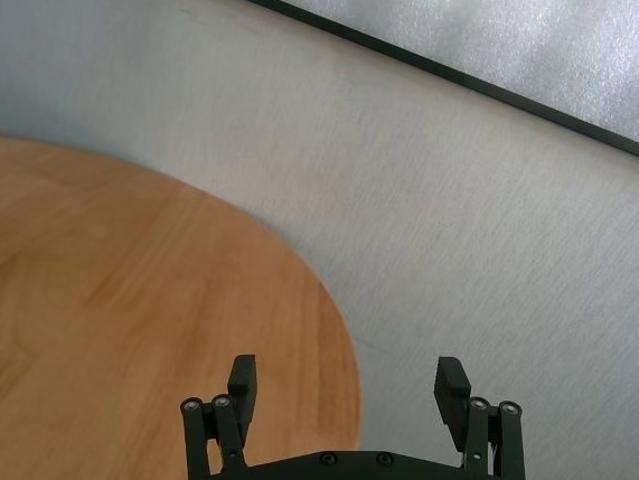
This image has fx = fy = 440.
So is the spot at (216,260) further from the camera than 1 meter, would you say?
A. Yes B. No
B.
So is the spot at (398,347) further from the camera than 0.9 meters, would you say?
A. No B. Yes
A.
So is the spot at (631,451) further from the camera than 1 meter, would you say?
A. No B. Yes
A.
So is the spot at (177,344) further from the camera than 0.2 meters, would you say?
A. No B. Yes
B.
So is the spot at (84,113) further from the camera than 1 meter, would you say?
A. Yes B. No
B.
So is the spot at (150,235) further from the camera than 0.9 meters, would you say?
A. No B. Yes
A.
